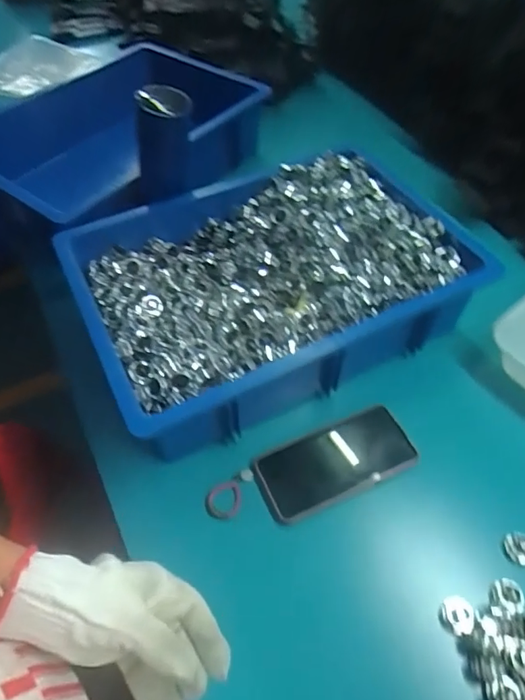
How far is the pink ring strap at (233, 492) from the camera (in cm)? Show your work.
Edges: (246, 467), (220, 520)
Physical span parallel to the image plane ~ 6.2 cm
Span in the image = sqrt((246 - 220)**2 + (520 - 467)**2) = 59 px
Focal length ~ 490 px
Depth = focal length * physical span / span in the image = 490 * 6.2 / 59 = 51.5 cm
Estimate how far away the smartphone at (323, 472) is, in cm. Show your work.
Edges: (261, 496), (403, 431)
Physical span parallel to the image plane ~ 17.0 cm
Span in the image = sqrt((403 - 261)**2 + (496 - 431)**2) = 156 px
Depth = focal length * physical span / span in the image = 490 * 17.0 / 156 = 53.4 cm
